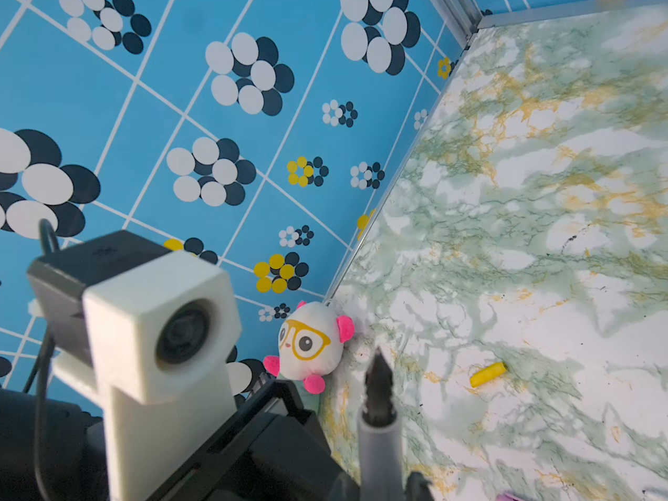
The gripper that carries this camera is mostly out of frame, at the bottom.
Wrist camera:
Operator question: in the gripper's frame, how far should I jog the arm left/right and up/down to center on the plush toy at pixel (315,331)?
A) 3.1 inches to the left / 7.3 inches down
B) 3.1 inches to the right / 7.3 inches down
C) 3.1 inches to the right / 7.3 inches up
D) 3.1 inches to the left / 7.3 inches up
A
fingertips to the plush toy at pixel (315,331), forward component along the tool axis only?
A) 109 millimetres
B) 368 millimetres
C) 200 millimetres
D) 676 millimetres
B
